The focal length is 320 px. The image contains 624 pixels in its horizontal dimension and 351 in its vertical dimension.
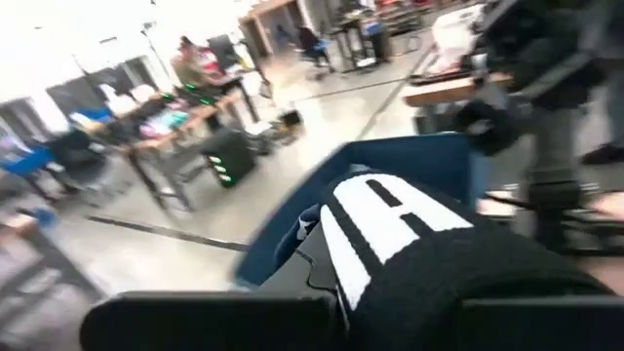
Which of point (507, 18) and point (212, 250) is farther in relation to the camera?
point (212, 250)

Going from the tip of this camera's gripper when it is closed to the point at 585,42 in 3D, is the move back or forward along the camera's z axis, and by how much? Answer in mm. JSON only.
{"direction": "forward", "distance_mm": 154}

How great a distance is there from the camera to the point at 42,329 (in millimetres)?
2303

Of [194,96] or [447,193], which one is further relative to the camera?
[194,96]

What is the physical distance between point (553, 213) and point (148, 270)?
3072mm

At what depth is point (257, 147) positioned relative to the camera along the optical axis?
4.295 metres

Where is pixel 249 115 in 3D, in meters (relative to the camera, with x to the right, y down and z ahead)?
(-0.962, -0.926, 4.659)

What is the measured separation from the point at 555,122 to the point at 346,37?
17.949 ft

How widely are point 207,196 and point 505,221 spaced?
11.724ft

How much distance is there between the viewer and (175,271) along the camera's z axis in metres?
2.696

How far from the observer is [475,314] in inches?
1.38

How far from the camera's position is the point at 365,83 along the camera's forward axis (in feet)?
16.836

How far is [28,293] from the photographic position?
247.6cm

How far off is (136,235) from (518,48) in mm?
3981

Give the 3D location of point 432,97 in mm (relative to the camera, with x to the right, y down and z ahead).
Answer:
(558, -384, 1486)

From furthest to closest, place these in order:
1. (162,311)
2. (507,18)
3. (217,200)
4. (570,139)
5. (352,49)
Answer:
(352,49) → (217,200) → (570,139) → (507,18) → (162,311)

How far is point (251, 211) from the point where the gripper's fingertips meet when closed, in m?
3.136

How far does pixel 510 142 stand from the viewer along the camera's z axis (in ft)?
1.036

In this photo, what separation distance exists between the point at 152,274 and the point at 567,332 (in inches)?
125.85

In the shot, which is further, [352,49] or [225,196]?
[352,49]

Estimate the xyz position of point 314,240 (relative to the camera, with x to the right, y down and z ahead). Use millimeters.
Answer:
(0, 16, 83)

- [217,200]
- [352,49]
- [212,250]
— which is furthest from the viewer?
[352,49]

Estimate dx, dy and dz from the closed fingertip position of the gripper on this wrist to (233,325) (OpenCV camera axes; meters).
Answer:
(-0.019, -0.003, -0.075)

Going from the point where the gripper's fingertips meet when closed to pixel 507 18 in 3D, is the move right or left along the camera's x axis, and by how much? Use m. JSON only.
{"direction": "right", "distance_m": 0.180}

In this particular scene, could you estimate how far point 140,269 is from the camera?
2.883 metres

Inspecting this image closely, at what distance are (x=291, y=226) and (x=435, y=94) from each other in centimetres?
119.8

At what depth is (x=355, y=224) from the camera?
3.22 inches
